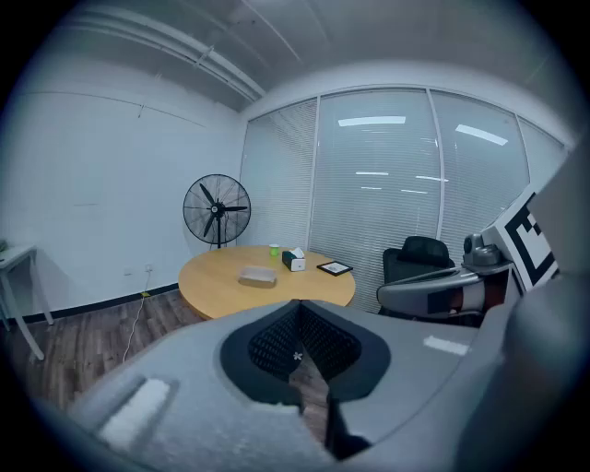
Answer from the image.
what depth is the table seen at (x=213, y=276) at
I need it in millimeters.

581

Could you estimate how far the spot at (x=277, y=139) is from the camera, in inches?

55.1

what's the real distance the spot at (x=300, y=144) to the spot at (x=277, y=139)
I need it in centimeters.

32.1

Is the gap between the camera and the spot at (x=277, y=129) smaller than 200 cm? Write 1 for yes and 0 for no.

1

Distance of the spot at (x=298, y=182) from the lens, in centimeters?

132.0

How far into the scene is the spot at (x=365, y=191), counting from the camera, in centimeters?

102.3

